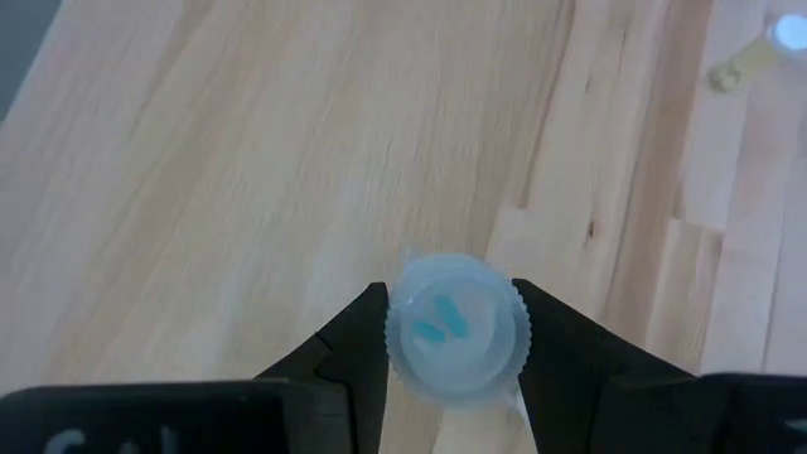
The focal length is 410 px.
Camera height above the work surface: 16 cm
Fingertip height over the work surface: 5 cm
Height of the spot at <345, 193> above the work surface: 0 cm
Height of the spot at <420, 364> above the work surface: 6 cm
